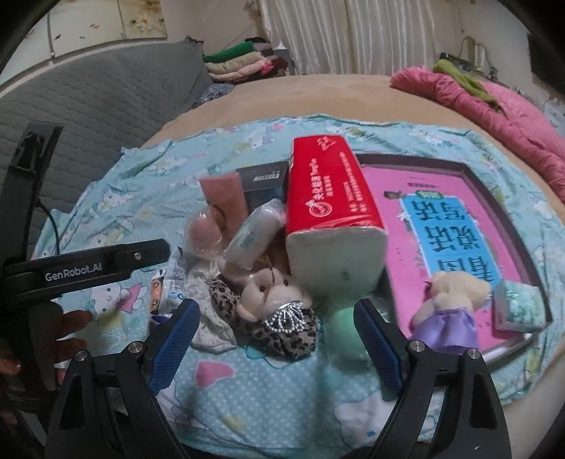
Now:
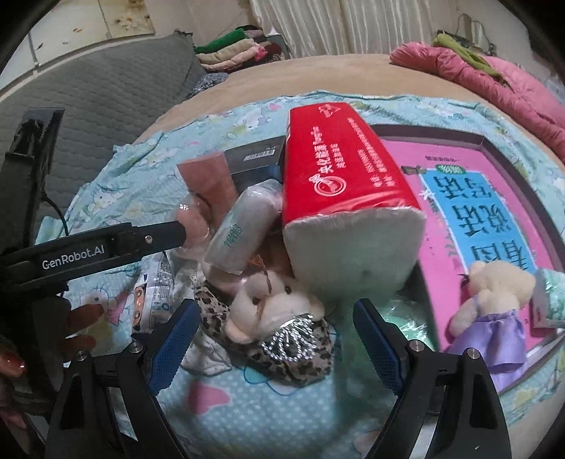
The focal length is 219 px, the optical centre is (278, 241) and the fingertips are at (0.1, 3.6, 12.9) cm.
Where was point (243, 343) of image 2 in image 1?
[251, 321]
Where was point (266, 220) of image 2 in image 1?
[273, 231]
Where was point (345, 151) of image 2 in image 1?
[334, 182]
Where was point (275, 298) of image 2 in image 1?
[277, 287]
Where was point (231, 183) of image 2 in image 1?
[243, 198]
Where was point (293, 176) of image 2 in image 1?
[294, 200]
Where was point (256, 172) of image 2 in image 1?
[264, 191]
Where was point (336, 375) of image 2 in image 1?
[320, 353]
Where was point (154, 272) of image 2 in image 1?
[171, 267]
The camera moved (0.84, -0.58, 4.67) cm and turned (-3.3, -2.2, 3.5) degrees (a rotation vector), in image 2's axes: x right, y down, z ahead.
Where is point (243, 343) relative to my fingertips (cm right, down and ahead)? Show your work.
In image 1: (251, 321)
Lens distortion: too large to triangulate
Estimated depth: about 11.5 cm
Right of the camera: about -2.0 cm
Down from the camera: about 5.9 cm
From the fingertips = (right, down, depth) - fingertips = (-2.0, 5.9, 11.5) - (0.1, 3.6, 12.9) = (-2.1, 2.3, -1.4) cm
Would closing now pinch that exact spot? no
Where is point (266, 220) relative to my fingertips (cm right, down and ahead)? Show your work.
In image 1: (273, 231)
Lens distortion: small
Without the rotation = (273, 231) rotated by (3.3, 2.2, -3.5) degrees = (280, 218)
Parallax in x = 280 - 266 = 14 px
Pixels from centre = 280 - 278 = 2 px
Depth = (focal length * move right - pixels from centre * move ahead) / parallax = (219 * 0.84 - 2 * 4.67) / 14 = (183.96 - 9.34) / 14 = 174.62 / 14 = 12.5 cm
Right of the camera = (x - centre x) * depth / focal length = (266 - 278) * 12.5 / 219 = -0.7 cm
Down from the camera = (y - centre y) * depth / focal length = (220 - 241) * 12.5 / 219 = -1.2 cm
From the fingertips = (right, down, depth) - fingertips = (-0.7, -1.2, 12.5) - (0.1, 3.6, 12.9) = (-0.8, -4.8, -0.4) cm
Would closing now pinch that exact spot? no
